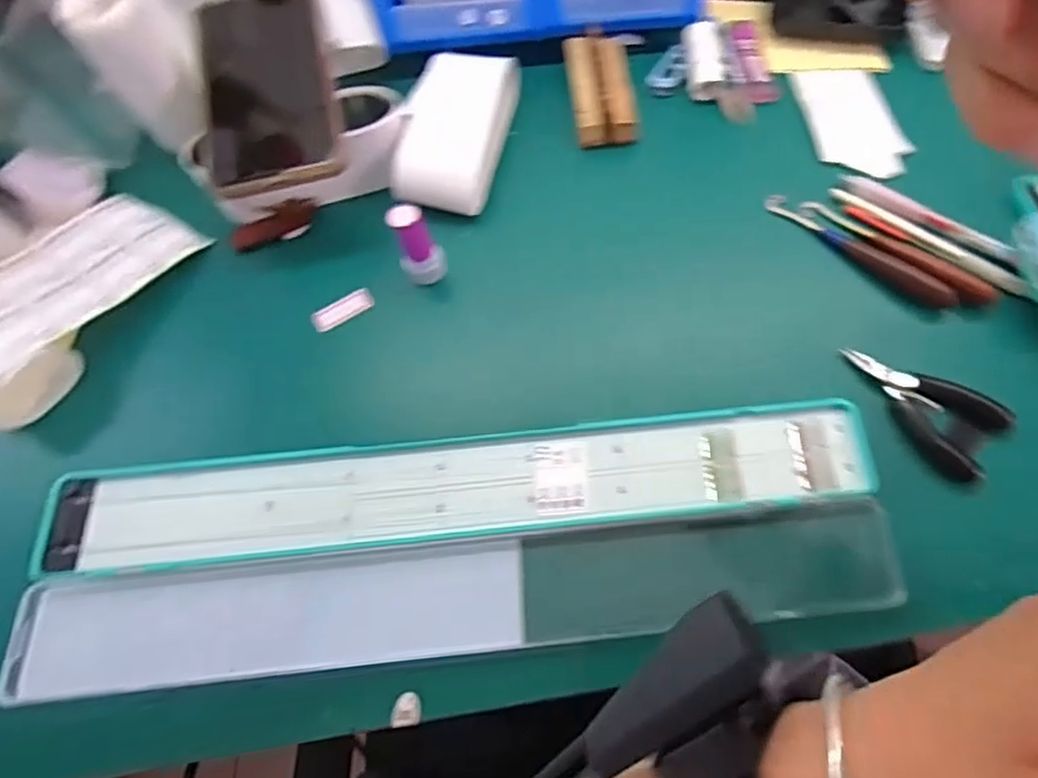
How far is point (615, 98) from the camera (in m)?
0.472
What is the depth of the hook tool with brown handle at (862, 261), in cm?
43.9
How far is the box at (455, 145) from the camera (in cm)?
45.7
